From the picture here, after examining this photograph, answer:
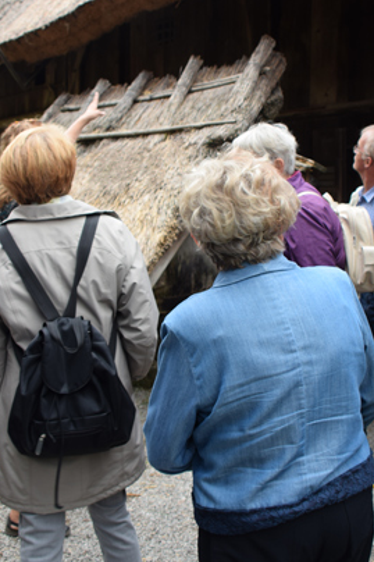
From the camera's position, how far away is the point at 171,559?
104 inches

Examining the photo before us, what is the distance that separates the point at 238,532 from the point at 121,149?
3.65 m

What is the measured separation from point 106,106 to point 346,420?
4545mm

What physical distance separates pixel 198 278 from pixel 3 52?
12.1 feet

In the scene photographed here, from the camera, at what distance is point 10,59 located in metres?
6.88

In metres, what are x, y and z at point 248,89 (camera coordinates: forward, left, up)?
(3.99, -0.43, 1.33)

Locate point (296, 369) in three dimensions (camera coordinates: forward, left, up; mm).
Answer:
(1317, -244, -194)

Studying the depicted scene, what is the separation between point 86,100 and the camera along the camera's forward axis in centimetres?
562

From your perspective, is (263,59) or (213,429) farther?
(263,59)

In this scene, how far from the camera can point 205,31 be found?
6312 millimetres

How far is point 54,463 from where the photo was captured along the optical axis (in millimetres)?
1840

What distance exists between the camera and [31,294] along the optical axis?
1785 millimetres

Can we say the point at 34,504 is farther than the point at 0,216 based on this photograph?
No

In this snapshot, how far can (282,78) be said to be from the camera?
610 centimetres

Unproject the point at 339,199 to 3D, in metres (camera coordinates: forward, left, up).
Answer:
(6.24, -1.65, 0.88)

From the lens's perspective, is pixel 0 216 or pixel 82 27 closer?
pixel 0 216

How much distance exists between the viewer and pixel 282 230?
1.40 metres

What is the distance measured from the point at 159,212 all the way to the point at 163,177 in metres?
0.32

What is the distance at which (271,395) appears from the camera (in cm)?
130

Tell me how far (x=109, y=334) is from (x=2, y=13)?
22.8 ft

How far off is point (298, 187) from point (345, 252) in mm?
425

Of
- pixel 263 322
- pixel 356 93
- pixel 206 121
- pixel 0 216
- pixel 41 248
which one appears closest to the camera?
pixel 263 322

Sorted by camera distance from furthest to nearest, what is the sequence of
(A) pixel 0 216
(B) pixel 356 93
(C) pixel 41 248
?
(B) pixel 356 93, (A) pixel 0 216, (C) pixel 41 248
